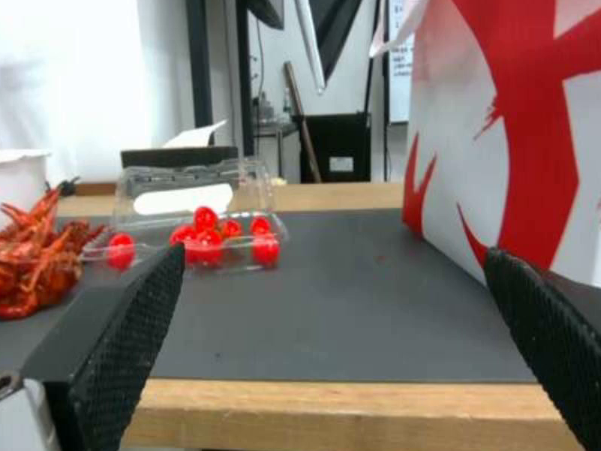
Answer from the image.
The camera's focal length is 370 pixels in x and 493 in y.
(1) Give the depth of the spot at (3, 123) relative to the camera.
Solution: about 34.6in
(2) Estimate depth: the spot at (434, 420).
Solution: about 7.9in
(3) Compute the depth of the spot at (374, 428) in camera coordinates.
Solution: about 8.1in
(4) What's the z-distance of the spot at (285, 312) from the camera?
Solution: about 12.1in
